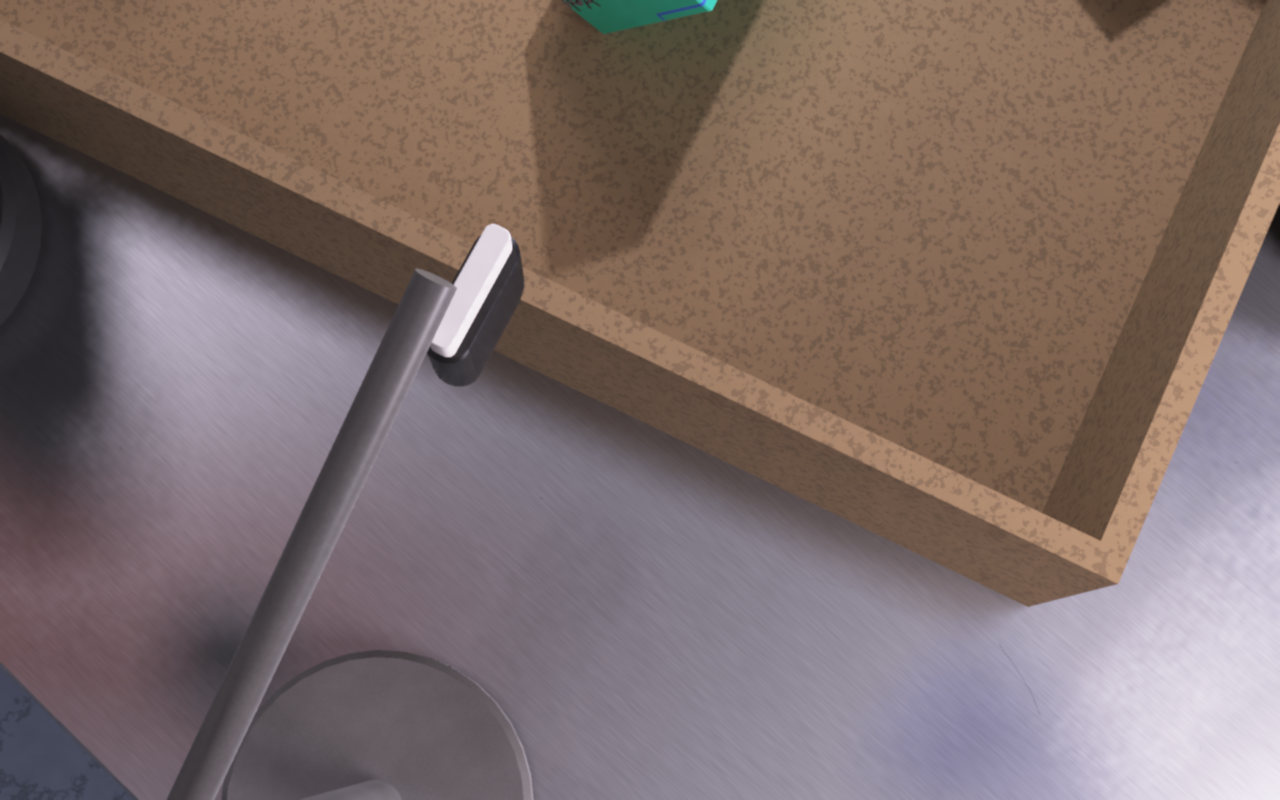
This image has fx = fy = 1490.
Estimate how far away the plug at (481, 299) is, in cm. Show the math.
Physical size ≈ 3.5 cm
Edges: (439, 377), (514, 240)
Apparent size = √((514 - 439)² + (377 - 240)²) = 156 px
Depth = focal length · physical size / apparent size = 1490 · 3.5 / 156 = 33.4 cm
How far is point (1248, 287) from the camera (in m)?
0.651
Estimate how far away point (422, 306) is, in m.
0.290
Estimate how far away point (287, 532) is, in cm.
63.0
